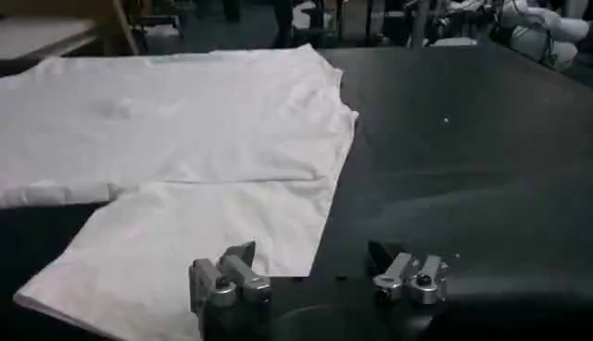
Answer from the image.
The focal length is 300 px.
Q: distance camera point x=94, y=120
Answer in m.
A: 0.417 m
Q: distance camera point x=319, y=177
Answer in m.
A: 0.298 m
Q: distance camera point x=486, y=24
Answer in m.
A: 1.397 m
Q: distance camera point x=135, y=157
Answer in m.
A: 0.337 m
